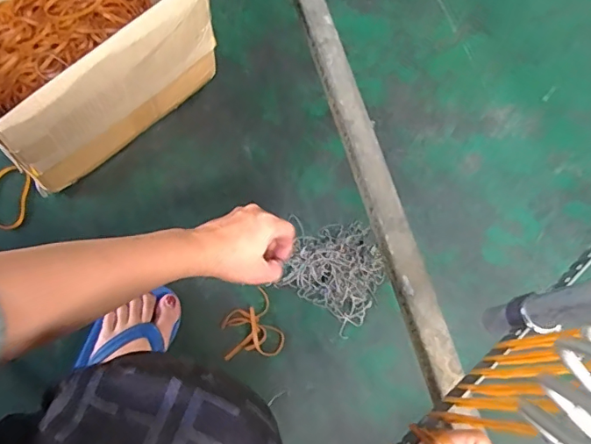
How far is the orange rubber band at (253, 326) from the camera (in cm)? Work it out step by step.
Opposite edges: (261, 287), (261, 355)
True size ≈ 8.8 cm
Size in the image = 355 − 287 = 68 px
Focal length ≈ 500 px
Depth = focal length × true size / size in the image = 500 × 8.8 / 68 = 64.7 cm
